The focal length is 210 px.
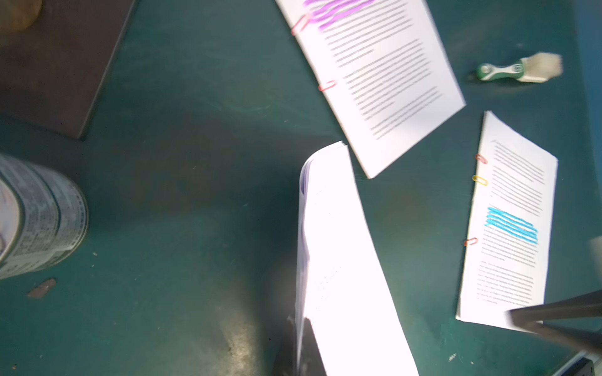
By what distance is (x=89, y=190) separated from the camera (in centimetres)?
16.6

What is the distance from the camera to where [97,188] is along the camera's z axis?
0.550ft

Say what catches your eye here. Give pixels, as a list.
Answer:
- printed can (35, 215)

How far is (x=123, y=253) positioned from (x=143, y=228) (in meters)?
0.02

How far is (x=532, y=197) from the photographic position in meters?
0.36

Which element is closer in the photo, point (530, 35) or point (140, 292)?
point (140, 292)

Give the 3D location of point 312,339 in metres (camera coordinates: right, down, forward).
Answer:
(0.006, 0.048, 0.080)

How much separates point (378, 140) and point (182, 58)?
0.22m

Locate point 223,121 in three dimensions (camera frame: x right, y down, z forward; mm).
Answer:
(-70, -74, 199)

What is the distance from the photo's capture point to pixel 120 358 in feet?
0.56

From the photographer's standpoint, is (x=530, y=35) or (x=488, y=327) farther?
(x=530, y=35)

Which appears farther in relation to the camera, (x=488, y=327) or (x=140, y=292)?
(x=488, y=327)

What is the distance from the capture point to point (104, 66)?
0.17m

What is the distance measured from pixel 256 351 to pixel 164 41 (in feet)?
0.91

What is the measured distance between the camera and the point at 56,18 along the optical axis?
161 millimetres

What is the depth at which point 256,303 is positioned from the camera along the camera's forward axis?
0.673 feet

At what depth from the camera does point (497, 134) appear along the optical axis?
13.10 inches

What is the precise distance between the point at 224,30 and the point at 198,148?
0.11 m
